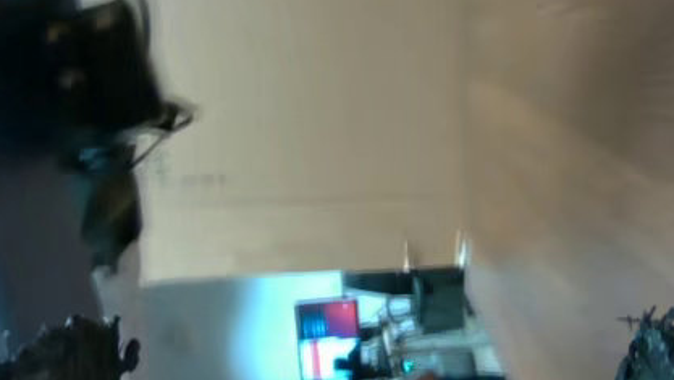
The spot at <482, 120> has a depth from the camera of 794 mm.
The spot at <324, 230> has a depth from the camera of 1014 mm.
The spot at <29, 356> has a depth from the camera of 78 mm.
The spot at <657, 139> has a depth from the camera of 366 mm.
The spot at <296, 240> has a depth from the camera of 1021 mm.
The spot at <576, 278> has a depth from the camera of 508 mm.
